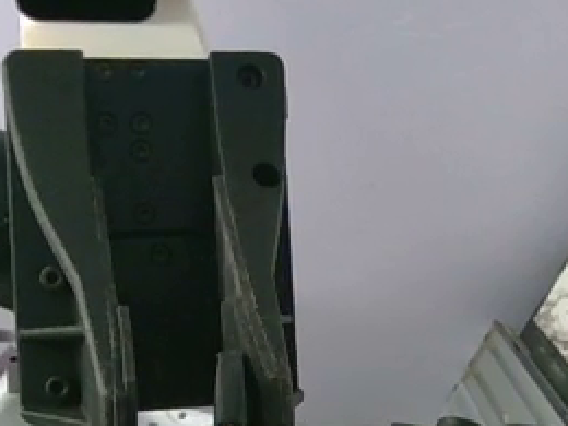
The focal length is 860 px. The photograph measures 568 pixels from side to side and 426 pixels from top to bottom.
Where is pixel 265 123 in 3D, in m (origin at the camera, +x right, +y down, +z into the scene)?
(-0.005, -0.024, 0.239)

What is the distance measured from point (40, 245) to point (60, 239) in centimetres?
3.4

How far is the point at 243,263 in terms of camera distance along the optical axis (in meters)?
0.199

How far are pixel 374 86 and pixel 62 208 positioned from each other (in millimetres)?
554

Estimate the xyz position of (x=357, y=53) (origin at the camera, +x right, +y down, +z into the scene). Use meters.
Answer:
(0.060, -0.129, 0.729)

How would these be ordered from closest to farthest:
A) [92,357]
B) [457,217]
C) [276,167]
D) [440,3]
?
1. [92,357]
2. [276,167]
3. [440,3]
4. [457,217]

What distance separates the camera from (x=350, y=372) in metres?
0.811

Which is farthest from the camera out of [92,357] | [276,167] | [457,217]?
[457,217]

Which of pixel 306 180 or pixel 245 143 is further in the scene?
pixel 306 180

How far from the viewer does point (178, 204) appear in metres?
0.246

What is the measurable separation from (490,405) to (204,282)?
56.4 centimetres

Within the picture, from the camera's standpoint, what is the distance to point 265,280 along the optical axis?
195 millimetres

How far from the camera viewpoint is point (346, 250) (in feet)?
2.545

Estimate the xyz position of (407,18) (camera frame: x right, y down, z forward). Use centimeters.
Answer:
(10.0, -15.5, 72.4)

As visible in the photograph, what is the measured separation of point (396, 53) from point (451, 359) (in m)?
0.289

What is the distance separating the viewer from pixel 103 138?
0.245 meters

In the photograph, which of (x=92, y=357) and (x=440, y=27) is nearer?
(x=92, y=357)

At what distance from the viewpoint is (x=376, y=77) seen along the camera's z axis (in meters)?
0.735

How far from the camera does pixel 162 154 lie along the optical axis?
248 millimetres

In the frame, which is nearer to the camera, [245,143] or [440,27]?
[245,143]

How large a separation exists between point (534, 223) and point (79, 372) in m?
0.625

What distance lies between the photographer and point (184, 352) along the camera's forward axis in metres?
0.241

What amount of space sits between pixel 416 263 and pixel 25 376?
59.3 centimetres
